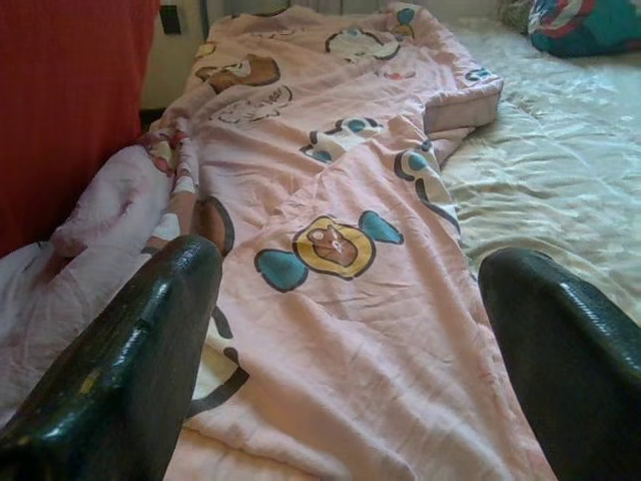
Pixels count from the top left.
From the camera, how far is the surface at (380, 39)? Answer in mm. No need to be exact. Reply in plain English.
I'd say 1017 millimetres.
please estimate depth for the blanket near (331, 170)
Answer in mm. No need to be exact. Reply in plain English.
Around 486 millimetres.
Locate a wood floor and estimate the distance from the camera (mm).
The camera can't see the wood floor from here.
